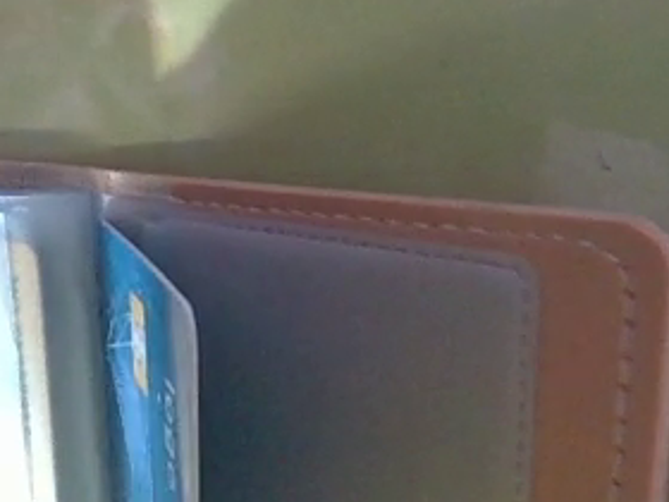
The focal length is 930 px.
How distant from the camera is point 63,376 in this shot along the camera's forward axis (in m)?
0.127

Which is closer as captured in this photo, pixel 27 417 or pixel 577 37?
pixel 577 37

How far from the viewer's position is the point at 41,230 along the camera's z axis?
12.4 cm

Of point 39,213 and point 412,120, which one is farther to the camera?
point 39,213

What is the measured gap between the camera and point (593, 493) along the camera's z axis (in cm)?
9.7

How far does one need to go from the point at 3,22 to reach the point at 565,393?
96 millimetres

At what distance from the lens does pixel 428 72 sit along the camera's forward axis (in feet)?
0.330

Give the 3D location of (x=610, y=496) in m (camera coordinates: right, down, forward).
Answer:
(0.027, 0.024, 0.096)

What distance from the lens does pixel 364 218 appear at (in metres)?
0.106

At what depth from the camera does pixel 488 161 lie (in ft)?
0.324

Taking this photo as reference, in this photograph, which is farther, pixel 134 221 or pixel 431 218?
pixel 134 221

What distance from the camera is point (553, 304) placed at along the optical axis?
3.78 inches

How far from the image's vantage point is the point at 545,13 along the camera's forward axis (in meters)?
0.093

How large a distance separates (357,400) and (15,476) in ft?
0.191

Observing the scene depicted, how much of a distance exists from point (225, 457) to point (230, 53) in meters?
0.052

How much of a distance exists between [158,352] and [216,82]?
0.114 ft

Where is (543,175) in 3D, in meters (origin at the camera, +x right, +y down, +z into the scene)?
(0.020, -0.007, 0.096)

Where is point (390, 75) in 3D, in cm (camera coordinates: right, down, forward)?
(0.6, -1.9, 10.3)

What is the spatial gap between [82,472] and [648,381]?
7.8cm

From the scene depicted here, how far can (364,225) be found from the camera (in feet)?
0.346
